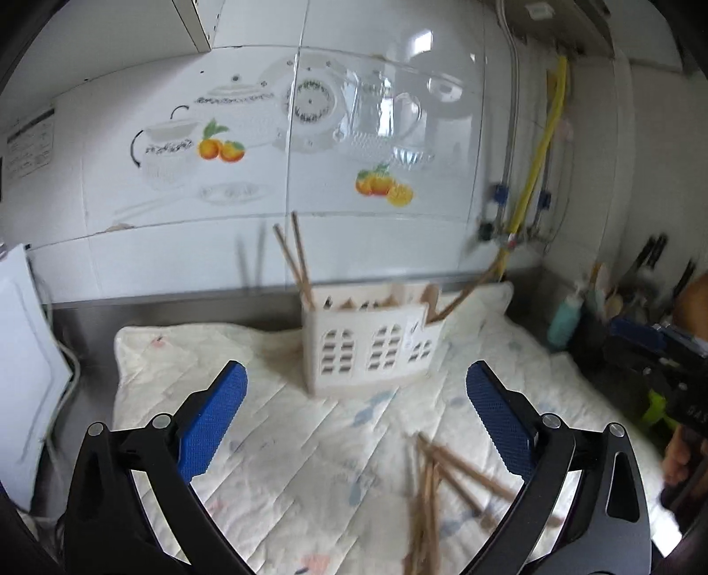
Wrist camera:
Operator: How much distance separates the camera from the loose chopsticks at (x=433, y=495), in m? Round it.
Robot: 0.22 m
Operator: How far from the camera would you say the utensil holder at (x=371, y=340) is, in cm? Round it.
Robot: 33 cm
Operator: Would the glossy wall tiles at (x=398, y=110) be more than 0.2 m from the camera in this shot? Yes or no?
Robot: Yes
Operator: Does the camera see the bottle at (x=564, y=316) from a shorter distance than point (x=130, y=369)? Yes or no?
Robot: No
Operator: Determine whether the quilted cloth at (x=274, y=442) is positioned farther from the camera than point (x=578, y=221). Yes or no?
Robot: No
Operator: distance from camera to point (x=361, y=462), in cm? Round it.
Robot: 27 cm
